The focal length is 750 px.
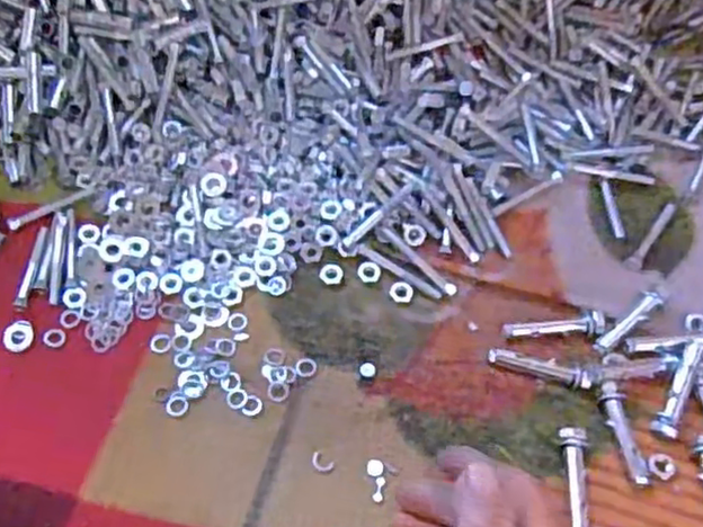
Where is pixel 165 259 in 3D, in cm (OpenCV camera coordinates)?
(-11.4, -0.2, 45.1)

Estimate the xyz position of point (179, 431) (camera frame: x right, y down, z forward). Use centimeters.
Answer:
(-9.4, 9.2, 40.4)

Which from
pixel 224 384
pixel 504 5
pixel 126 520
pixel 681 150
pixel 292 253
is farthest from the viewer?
pixel 504 5

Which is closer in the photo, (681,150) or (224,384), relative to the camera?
(224,384)

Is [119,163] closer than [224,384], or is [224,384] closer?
[224,384]

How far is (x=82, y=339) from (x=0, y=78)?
19.1cm

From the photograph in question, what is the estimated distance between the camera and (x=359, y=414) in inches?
16.25

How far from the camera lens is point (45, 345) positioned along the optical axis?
42.0cm

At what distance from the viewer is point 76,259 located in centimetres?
44.7

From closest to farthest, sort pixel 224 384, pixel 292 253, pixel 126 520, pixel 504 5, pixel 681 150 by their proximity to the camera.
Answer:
pixel 126 520
pixel 224 384
pixel 292 253
pixel 681 150
pixel 504 5

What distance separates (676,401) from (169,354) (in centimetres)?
28.2

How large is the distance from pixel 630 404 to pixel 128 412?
0.276 meters

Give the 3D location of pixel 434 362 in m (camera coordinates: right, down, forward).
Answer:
(0.047, 0.056, 0.432)

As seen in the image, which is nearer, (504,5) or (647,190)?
(647,190)

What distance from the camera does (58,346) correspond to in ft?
1.384

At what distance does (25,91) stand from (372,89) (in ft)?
0.757

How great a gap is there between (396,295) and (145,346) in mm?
151

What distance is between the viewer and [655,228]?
484 millimetres

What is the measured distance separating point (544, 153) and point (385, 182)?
11.5cm

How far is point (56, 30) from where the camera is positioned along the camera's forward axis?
0.492 m

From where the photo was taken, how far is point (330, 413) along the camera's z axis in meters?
0.412

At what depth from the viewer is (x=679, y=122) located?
51.9 centimetres

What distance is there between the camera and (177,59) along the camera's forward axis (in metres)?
0.500
